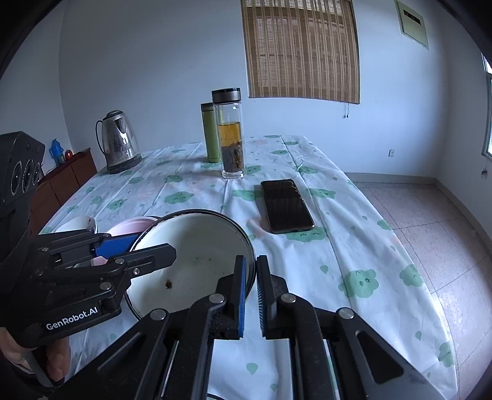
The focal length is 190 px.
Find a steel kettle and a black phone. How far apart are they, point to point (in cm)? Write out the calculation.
Steel kettle: at (118, 142), depth ≈ 57.3 cm
Black phone: at (286, 205), depth ≈ 34.6 cm
Gap across the image ≈ 63.0 cm
Depth gap = 57.3 - 34.6 = 22.7 cm
Straight-line distance = √(gap across the image² + depth gap²) = √(63.0² + 22.7²) = 67.0 cm
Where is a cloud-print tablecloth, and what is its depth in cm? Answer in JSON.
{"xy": [338, 262], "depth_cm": 23.9}
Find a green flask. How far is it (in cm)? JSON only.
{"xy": [209, 135], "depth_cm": 51.9}
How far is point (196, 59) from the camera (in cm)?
130.0
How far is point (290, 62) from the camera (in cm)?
135.0
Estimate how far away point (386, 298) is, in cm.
17.9
